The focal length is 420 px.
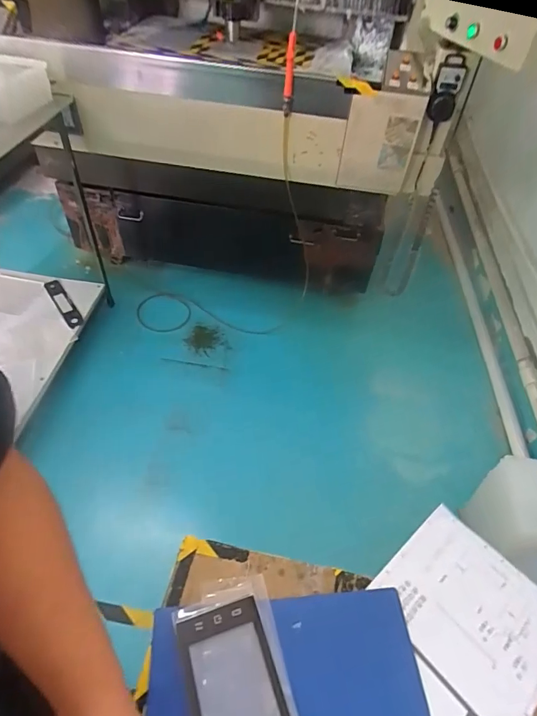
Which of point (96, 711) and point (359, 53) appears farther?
point (359, 53)

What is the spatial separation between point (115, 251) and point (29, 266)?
0.428 m

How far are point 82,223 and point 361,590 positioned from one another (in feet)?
5.664

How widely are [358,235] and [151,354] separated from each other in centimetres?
94.2

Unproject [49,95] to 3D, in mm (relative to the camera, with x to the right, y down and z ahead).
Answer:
(-658, -788, 1252)

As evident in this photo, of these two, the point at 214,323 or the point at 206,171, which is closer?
the point at 206,171

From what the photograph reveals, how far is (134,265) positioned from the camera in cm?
189.6

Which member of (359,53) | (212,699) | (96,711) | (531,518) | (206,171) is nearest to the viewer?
(96,711)

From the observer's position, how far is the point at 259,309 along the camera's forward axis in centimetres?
175.7

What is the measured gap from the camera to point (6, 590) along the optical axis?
32.1cm

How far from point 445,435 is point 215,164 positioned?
1230 millimetres

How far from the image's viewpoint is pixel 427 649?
0.509m

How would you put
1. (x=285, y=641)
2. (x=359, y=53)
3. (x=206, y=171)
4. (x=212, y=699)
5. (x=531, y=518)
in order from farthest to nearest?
1. (x=359, y=53)
2. (x=206, y=171)
3. (x=531, y=518)
4. (x=285, y=641)
5. (x=212, y=699)

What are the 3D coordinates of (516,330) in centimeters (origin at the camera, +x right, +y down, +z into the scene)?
(99.8, -11.1, 168.2)

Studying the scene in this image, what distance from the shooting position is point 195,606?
0.522 meters

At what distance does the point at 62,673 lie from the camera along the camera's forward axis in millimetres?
322

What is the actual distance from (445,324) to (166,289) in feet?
4.134

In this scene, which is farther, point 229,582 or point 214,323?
point 214,323

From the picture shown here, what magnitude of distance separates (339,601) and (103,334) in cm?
144.5

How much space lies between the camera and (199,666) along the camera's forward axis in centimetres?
48.2

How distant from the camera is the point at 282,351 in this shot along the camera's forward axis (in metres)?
1.664

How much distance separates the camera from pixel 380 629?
1.703ft

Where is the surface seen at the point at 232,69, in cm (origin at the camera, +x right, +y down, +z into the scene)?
(-10.3, -83.3, 120.7)
